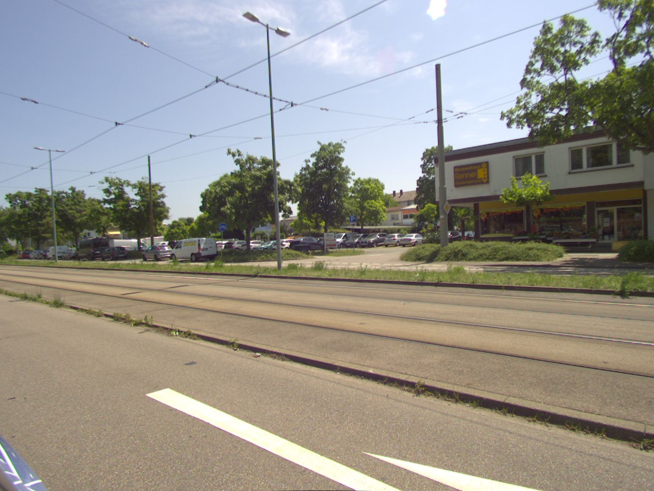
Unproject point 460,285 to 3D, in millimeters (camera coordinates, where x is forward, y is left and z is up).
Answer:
(10821, -3527, -1041)

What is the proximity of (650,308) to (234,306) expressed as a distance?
27.2 feet

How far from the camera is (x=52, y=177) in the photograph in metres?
36.5

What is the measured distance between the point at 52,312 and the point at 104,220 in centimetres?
4937

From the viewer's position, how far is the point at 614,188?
75.3ft

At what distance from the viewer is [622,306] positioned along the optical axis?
24.7 ft

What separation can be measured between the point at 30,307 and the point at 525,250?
766 inches

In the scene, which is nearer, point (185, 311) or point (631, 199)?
point (185, 311)

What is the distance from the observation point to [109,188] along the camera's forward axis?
47237mm

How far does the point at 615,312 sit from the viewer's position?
6994mm

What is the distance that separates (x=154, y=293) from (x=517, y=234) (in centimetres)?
2346

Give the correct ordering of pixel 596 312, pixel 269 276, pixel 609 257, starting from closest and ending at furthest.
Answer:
pixel 596 312, pixel 269 276, pixel 609 257

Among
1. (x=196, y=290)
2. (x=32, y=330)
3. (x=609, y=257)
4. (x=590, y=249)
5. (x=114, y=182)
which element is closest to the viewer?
(x=32, y=330)

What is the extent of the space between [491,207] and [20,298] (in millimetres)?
27368

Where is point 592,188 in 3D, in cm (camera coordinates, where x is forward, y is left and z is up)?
(2367, -1529, 318)

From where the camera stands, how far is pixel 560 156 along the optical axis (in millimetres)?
24556

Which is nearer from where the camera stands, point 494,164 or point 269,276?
point 269,276

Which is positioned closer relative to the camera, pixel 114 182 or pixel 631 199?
pixel 631 199

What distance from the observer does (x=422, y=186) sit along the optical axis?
56.7 m

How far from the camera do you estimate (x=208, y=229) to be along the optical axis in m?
67.6

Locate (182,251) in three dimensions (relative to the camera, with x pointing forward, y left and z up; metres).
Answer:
(34.55, 12.26, -0.53)

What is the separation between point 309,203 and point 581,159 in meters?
19.9

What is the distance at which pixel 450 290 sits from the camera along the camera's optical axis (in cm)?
1047
